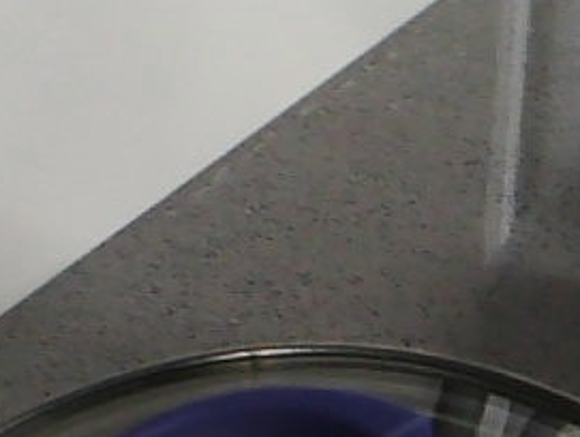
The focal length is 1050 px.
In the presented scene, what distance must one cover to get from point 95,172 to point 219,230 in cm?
6.1

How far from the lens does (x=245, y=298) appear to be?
44.3 centimetres

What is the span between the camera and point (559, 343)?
416 mm

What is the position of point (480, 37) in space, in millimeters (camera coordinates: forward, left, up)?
(622, -115, 109)

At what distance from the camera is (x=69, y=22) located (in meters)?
0.412

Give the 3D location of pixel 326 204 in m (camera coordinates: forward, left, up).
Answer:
(0.493, -0.017, 0.007)

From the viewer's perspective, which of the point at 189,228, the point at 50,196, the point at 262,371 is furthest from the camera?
the point at 189,228

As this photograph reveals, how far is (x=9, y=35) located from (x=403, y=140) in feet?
0.716

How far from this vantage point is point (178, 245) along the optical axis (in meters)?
0.470

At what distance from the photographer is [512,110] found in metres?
0.555

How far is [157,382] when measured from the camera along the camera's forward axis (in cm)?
20.5

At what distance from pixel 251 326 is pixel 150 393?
0.227 metres

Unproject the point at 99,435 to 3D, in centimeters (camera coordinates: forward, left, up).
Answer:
(19.3, 3.3, -3.8)

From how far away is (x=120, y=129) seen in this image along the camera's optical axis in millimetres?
462

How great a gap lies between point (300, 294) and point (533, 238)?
111 millimetres

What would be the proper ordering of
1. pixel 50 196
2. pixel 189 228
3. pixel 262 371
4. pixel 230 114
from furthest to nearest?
pixel 230 114, pixel 189 228, pixel 50 196, pixel 262 371

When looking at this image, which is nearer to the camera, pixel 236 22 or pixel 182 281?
pixel 182 281

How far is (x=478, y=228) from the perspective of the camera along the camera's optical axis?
47.8 centimetres

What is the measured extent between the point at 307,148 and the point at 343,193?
0.042m

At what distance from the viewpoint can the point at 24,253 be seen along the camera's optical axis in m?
0.443

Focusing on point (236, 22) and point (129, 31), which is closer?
point (129, 31)

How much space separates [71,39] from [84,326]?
11.5 centimetres

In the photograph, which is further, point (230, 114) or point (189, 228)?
point (230, 114)
